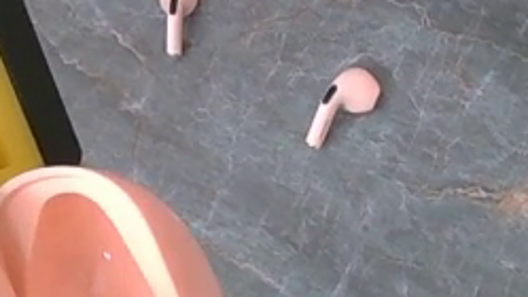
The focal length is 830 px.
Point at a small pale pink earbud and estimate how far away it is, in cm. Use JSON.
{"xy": [355, 92], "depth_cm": 29.1}
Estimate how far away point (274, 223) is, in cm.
29.7
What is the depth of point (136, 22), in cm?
35.6
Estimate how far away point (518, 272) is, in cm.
25.7
